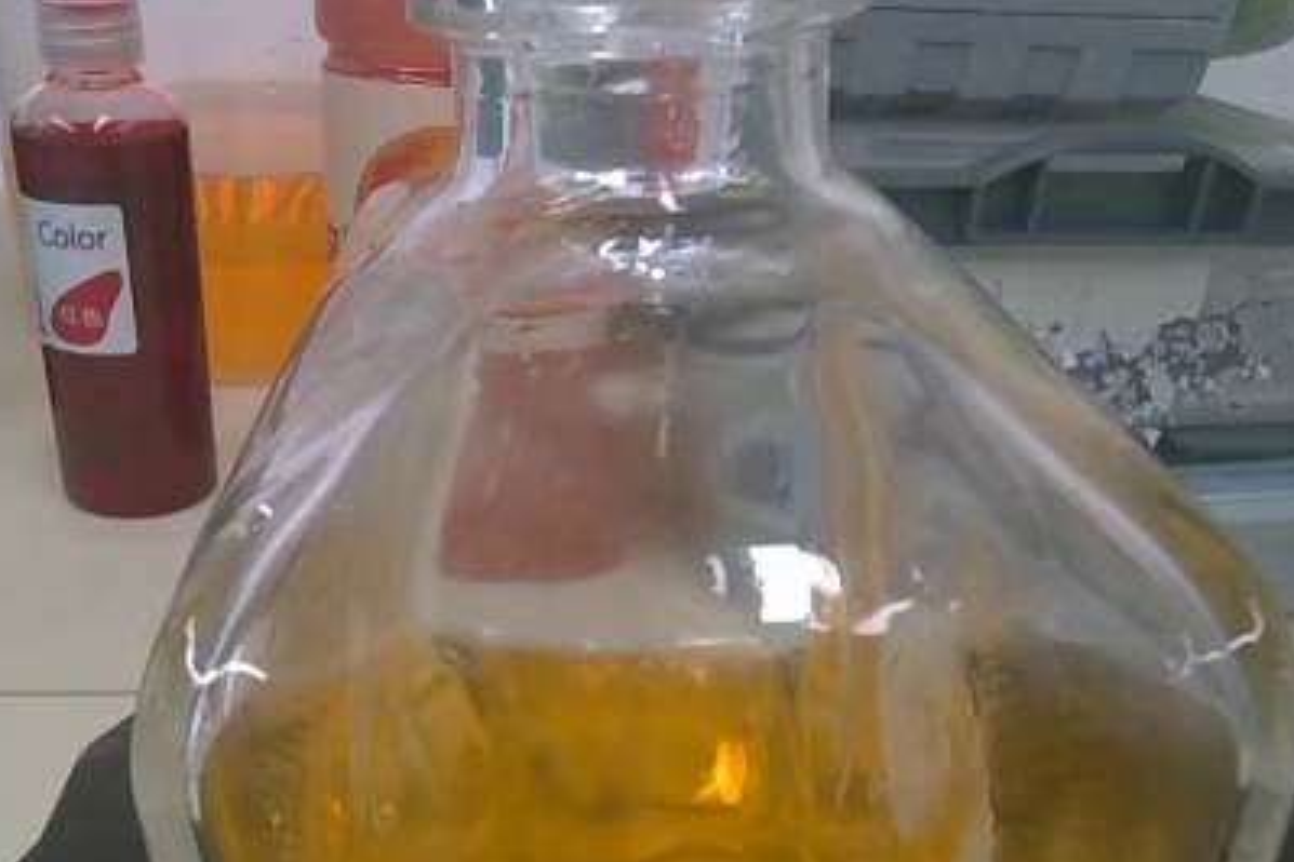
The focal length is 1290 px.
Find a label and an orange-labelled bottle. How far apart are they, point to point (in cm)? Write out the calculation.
Label: at (76, 238), depth ≈ 28.2 cm
Orange-labelled bottle: at (387, 98), depth ≈ 25.2 cm
Offset across the image ≈ 7.5 cm
Depth offset = 28.2 - 25.2 = 3.0 cm
Straight-line distance = sqrt(offset across the image^2 + depth offset^2) = sqrt(7.5^2 + 3.0^2) = 8.1 cm
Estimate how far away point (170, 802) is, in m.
0.064
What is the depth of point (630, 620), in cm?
8.5
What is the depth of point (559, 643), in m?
0.083
